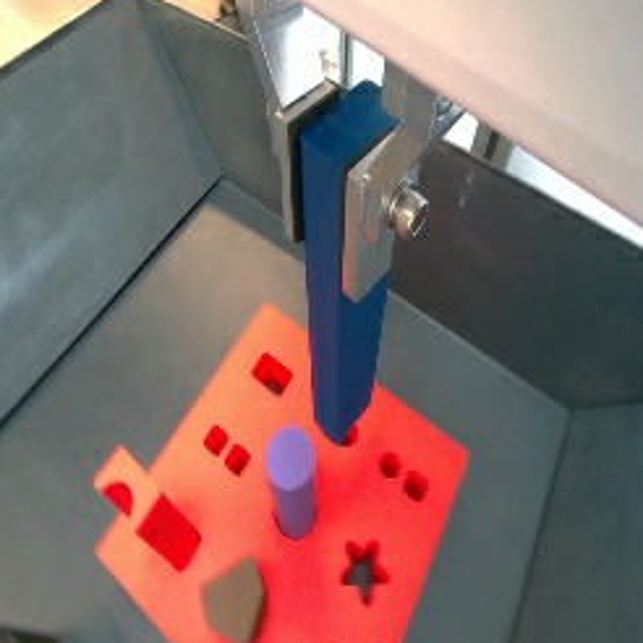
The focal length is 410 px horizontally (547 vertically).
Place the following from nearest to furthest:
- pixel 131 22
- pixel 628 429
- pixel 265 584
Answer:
pixel 265 584 < pixel 628 429 < pixel 131 22

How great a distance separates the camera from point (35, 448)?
0.413m

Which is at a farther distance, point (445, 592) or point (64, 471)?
point (64, 471)

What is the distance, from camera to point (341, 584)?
1.056ft

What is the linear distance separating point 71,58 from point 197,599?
46.5 cm

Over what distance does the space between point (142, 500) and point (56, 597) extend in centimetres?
19.7

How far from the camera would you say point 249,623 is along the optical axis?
10.40 inches

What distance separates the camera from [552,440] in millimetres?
426

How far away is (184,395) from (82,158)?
24.7 centimetres

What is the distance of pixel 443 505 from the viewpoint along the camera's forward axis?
0.347m

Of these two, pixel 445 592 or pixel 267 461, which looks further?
pixel 445 592

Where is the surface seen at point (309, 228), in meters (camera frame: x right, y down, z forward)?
(-0.004, -0.025, 0.148)

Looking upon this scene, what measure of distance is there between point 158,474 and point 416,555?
22.6 centimetres

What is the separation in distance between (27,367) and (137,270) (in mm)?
143

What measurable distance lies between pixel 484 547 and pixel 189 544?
266mm

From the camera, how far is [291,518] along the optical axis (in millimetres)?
295

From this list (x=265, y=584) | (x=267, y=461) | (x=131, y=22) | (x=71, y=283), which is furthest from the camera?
(x=131, y=22)

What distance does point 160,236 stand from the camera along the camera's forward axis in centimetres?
52.2

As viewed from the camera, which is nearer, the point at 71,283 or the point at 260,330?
the point at 260,330

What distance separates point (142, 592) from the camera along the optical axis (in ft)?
1.034

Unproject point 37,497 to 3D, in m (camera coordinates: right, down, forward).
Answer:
(-0.278, 0.130, 0.392)

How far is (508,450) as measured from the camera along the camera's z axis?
1.379 ft

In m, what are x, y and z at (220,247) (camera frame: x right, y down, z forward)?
(-0.131, -0.073, 0.529)
